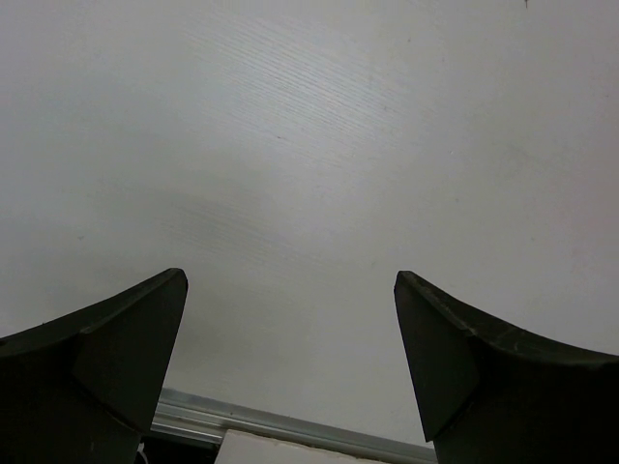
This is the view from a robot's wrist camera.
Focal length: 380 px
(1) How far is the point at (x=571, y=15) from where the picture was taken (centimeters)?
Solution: The depth is 41.4 cm.
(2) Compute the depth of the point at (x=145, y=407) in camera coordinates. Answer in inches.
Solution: Roughly 4.5 in from the viewpoint.
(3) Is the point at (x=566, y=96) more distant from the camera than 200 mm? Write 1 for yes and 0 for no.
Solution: 1
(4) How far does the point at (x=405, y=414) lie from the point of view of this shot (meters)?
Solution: It's roughly 0.469 m from the lens.
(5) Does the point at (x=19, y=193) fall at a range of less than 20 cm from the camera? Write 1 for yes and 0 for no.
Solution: 0
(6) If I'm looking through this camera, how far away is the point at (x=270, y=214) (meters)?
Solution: Roughly 0.397 m from the viewpoint.
